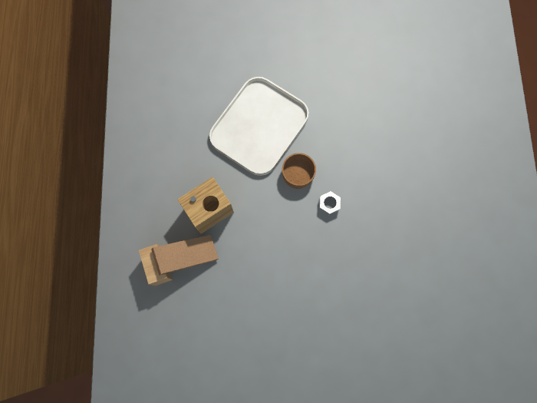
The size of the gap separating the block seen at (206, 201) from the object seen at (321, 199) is 0.166 m.
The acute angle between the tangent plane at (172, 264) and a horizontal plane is 31°.
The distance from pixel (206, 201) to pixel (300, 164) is 0.202 m.
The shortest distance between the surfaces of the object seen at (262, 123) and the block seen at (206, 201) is 0.062 m.
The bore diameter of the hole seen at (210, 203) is 0.030 m.
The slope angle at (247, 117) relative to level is 0°.
